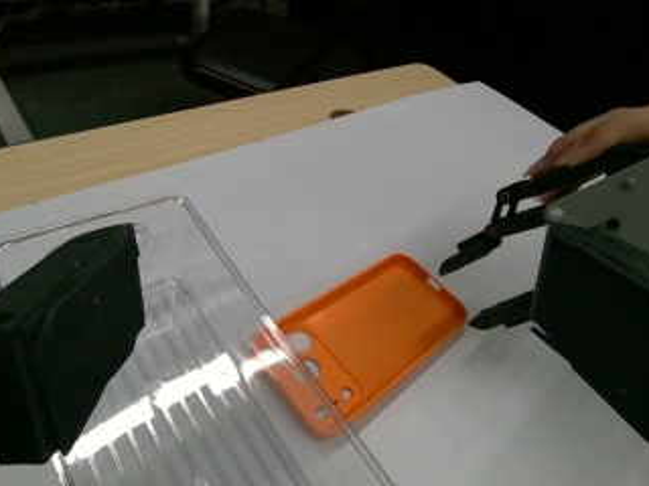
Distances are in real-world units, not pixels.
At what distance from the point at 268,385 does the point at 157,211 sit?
117 mm

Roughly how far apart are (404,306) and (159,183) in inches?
8.52

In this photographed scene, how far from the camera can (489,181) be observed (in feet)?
1.548

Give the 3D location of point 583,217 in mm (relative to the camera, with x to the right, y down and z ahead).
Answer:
(108, -11, 187)

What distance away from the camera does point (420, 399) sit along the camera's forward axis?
279 millimetres

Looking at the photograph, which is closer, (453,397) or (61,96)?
(453,397)

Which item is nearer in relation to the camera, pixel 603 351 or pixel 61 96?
pixel 603 351

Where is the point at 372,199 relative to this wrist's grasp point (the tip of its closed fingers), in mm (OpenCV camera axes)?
(37, -42, 291)

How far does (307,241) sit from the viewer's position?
34.8 centimetres

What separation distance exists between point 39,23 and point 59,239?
1943 mm

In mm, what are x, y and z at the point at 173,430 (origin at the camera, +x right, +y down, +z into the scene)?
(-80, 99, 230)

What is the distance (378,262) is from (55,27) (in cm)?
192.6

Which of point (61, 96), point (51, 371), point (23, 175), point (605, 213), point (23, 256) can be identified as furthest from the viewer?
point (61, 96)

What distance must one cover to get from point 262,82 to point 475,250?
2.526 ft

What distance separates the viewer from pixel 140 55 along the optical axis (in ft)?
5.529

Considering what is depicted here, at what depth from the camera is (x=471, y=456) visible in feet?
0.860

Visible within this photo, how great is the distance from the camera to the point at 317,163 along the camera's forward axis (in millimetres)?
421

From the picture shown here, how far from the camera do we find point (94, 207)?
0.318 metres

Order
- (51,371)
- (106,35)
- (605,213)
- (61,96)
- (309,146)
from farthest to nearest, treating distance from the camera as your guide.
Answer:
(106,35) → (61,96) → (309,146) → (605,213) → (51,371)

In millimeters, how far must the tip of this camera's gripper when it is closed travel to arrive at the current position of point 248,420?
171

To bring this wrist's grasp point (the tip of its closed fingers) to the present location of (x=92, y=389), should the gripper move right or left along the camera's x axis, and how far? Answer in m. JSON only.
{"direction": "left", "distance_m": 0.045}

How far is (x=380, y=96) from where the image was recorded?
589mm

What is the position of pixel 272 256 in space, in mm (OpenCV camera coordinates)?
(-39, 10, 329)

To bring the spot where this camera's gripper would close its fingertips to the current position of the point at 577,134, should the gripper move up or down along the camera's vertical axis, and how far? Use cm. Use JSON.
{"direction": "up", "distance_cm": 5.7}

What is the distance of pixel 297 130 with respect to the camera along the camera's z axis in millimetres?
449

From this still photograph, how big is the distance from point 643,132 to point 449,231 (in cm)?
19.8

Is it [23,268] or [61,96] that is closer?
[23,268]
